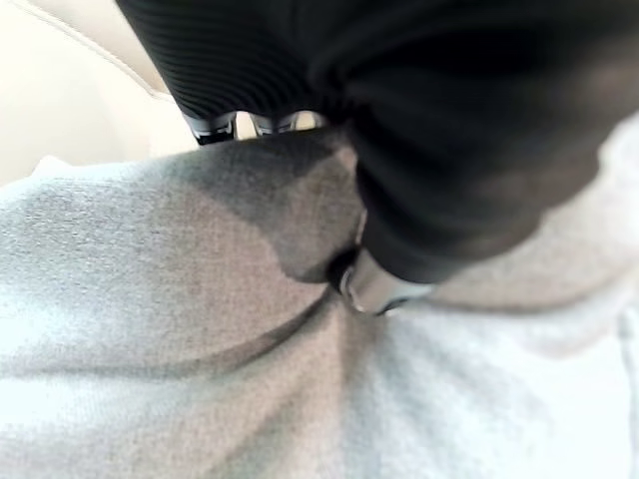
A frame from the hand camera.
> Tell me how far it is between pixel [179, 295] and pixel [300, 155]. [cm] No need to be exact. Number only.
6
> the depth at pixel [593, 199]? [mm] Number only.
114
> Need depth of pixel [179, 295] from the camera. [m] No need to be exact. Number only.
0.09
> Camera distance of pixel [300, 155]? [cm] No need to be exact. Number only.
10
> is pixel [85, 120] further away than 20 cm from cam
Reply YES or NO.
YES
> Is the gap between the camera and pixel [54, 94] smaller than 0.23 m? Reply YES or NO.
NO
